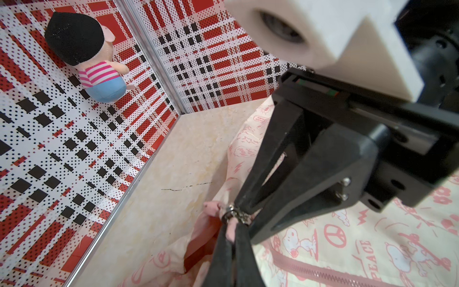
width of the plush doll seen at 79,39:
4.3 in
